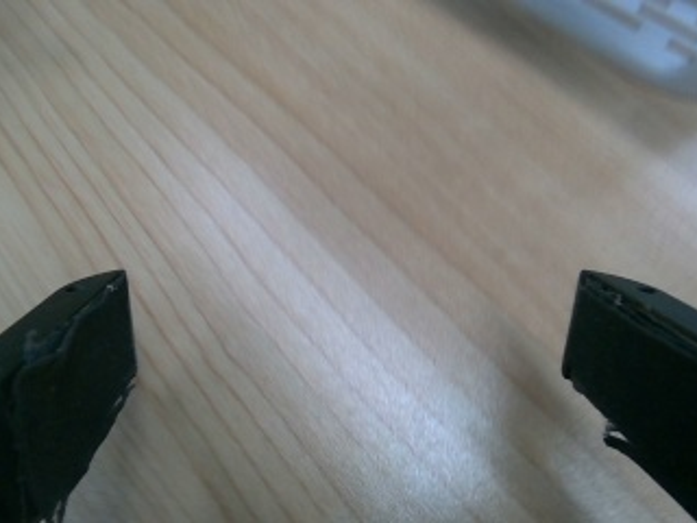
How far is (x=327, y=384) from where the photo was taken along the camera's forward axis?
0.356 ft

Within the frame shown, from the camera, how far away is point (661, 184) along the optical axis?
0.458ft

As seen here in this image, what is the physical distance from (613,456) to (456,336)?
4.0cm

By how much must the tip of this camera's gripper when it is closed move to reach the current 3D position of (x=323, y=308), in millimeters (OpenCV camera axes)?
(-5, 5, 4)

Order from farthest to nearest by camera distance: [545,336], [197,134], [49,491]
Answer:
[197,134]
[545,336]
[49,491]

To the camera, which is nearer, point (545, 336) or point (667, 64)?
point (545, 336)

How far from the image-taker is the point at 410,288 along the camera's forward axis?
12.0cm

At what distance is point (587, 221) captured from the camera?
0.13 metres

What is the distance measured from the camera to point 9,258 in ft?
0.38

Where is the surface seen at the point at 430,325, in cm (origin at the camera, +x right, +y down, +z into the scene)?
(1.9, 1.5, 11.6)

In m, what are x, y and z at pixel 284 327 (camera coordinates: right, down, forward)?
(-0.016, 0.016, 0.114)

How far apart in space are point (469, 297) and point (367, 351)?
0.03 m

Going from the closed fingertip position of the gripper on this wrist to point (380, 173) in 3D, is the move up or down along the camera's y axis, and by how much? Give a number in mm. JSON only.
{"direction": "up", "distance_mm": 31}

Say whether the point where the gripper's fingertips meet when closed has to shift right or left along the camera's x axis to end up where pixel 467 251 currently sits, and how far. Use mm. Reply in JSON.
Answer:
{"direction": "right", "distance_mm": 32}

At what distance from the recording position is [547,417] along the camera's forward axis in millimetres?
109

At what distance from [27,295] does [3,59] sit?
90 millimetres

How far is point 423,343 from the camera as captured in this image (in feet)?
0.38

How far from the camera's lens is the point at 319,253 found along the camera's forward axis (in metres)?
0.12

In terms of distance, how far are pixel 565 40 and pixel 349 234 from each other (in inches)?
4.14

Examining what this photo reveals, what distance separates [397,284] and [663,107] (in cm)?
10.4

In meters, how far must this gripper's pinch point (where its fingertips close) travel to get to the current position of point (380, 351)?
0.02

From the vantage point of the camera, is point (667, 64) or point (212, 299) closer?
point (212, 299)

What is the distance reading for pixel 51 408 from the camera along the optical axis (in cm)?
6.0

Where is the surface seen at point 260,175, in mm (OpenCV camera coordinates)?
(-25, -24, 133)

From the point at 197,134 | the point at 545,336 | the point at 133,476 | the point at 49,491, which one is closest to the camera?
the point at 49,491

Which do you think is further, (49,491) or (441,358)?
(441,358)

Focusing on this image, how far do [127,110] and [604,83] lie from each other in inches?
5.90
